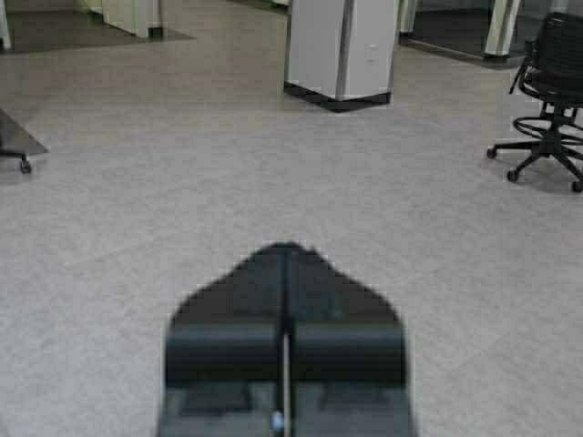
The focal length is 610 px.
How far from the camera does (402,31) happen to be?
7293 millimetres

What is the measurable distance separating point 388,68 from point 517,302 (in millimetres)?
2677

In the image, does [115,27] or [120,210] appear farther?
[115,27]

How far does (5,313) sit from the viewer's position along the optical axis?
2084mm

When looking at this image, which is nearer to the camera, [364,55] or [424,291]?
[424,291]

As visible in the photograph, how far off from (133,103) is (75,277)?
228.6 centimetres

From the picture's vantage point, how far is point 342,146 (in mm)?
3770

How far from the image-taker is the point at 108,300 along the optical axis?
2.184 metres

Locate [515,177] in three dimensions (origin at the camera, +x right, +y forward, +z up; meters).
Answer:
(1.267, 3.405, 0.332)

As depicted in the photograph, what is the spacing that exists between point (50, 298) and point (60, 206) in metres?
0.771

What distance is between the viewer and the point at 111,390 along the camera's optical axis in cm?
178.9

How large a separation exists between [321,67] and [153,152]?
1.546 meters

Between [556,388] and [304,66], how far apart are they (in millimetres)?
3236

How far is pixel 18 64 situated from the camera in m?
5.053

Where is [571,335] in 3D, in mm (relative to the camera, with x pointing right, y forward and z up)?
(1007, 2158, -360)

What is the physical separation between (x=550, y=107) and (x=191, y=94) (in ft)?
9.156

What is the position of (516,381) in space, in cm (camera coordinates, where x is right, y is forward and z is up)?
(71.8, 192.2, -46.9)

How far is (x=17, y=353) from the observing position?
1.906 metres

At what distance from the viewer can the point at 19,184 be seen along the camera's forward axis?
3.007 meters

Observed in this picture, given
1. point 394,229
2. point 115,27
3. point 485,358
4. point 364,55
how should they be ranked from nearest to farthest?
point 485,358
point 394,229
point 364,55
point 115,27

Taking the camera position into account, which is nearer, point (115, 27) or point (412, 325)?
point (412, 325)

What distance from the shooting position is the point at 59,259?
2.409 m

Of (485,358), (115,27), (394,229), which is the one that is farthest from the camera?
(115,27)
